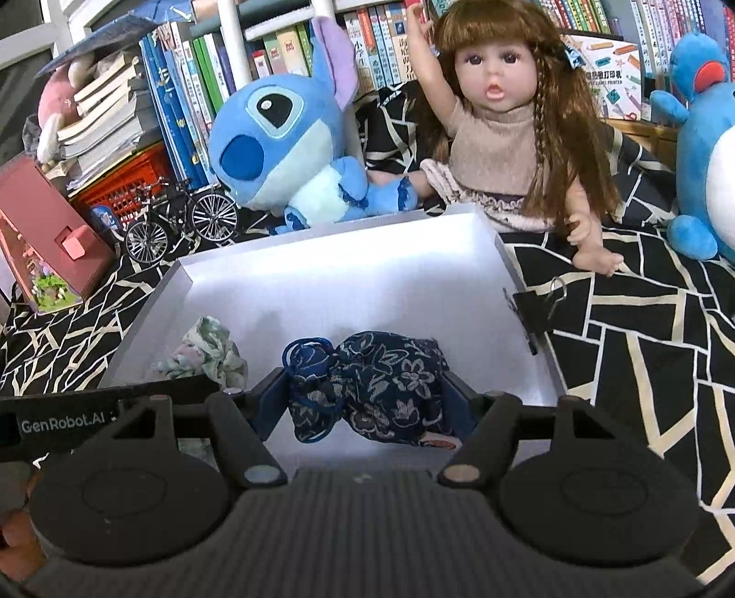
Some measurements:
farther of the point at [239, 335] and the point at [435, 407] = The point at [239, 335]
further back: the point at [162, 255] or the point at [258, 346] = The point at [162, 255]
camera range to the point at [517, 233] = 287 millimetres
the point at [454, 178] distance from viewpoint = 308 millimetres
